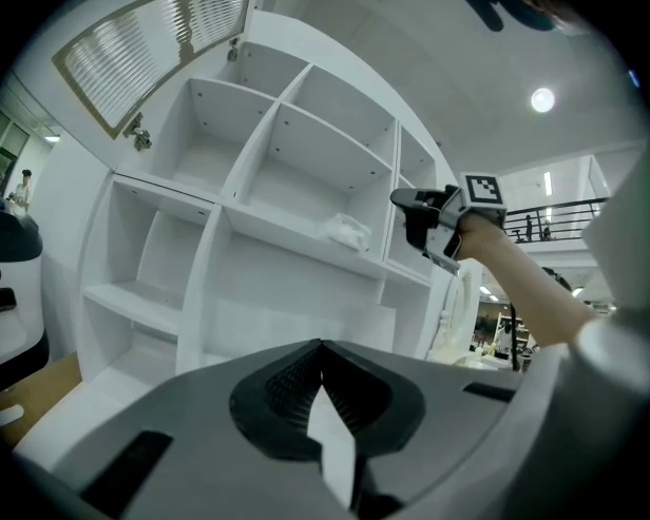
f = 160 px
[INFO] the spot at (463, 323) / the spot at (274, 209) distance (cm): 183.1
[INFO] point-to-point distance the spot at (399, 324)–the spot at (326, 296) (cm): 33.5
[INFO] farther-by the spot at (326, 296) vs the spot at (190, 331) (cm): 38.2
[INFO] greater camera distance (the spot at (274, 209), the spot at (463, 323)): spot at (463, 323)
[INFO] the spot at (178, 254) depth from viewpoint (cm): 38.9
